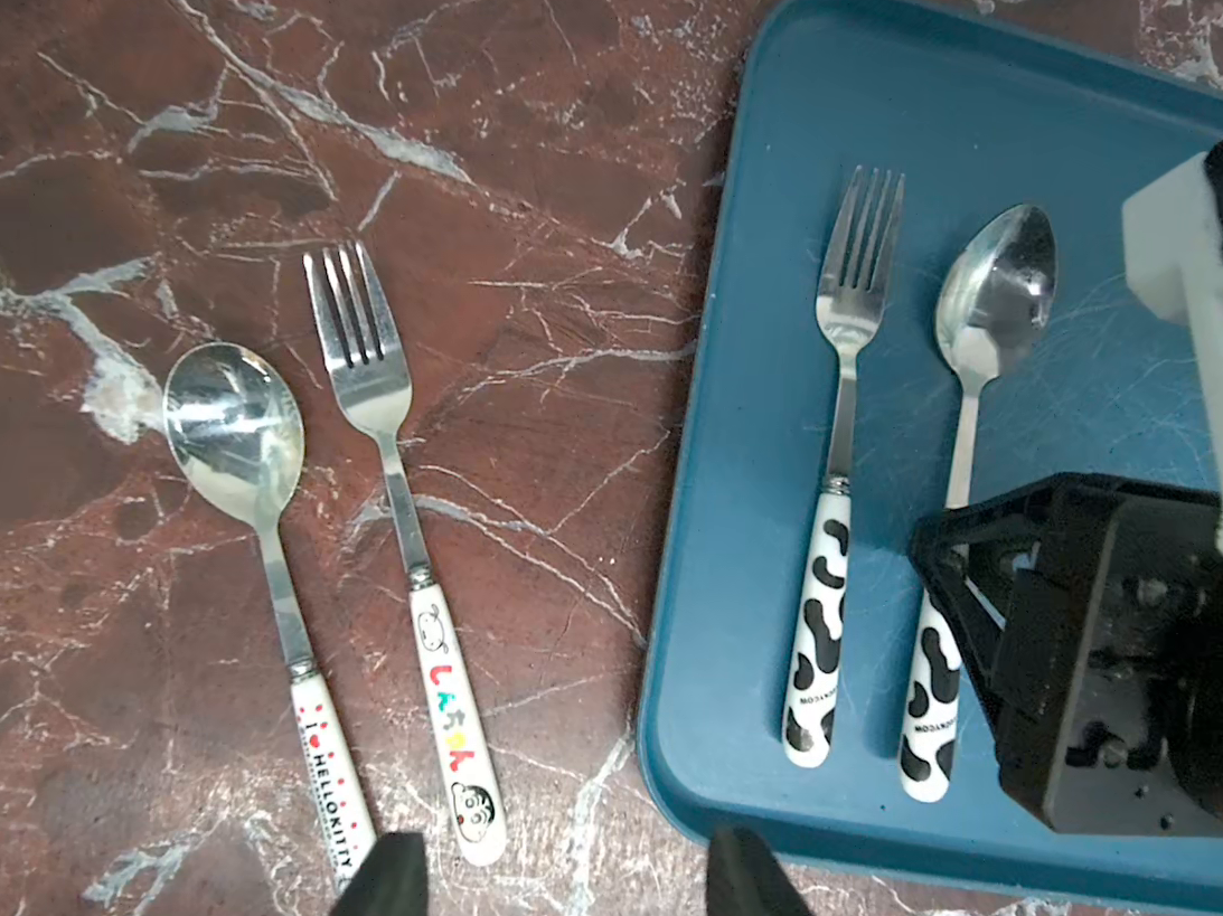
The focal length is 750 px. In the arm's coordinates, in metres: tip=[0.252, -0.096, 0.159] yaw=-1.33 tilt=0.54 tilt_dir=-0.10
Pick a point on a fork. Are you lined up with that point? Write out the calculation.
Fork: at (360, 341)
Spot straight below the gripper: (475, 622)
Offset right in the picture ≈ -0.035 m
Offset up in the picture ≈ 0.084 m
Picture right, in the arm's axes = (cos(yaw), sin(yaw)) = (cos(-1.33), sin(-1.33)) = (0.238, -0.971)
Picture up, in the arm's axes = (-sin(yaw), cos(yaw)) = (0.971, 0.238)
Move = offset right × picture right + offset up × picture up = -0.035 × (0.238, -0.971) + 0.084 × (0.971, 0.238) = (0.073, 0.054) m
New position = tip + move = (0.252, -0.096) + (0.073, 0.054) = (0.325, -0.042) m
Distance to move = √(0.073² + 0.054²) = 0.091 m
Lined up (within 0.02 m)? 0.091 ≥ 0.02, so no
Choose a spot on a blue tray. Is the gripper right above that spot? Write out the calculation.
Blue tray: at (883, 81)
Spot straight below the gripper: (475, 622)
Offset right in the picture ≈ 0.141 m
Offset up in the picture ≈ 0.171 m
Picture right, in the arm's axes = (cos(yaw), sin(yaw)) = (cos(-1.33), sin(-1.33)) = (0.238, -0.971)
Picture up, in the arm's axes = (-sin(yaw), cos(yaw)) = (0.971, 0.238)
Move = offset right × picture right + offset up × picture up = 0.141 × (0.238, -0.971) + 0.171 × (0.971, 0.238) = (0.200, -0.096) m
New position = tip + move = (0.252, -0.096) + (0.200, -0.096) = (0.452, -0.192) m
Distance to move = √(0.200² + (-0.096)²) = 0.222 m
Lined up (within 0.02 m)? 0.222 ≥ 0.02, so no
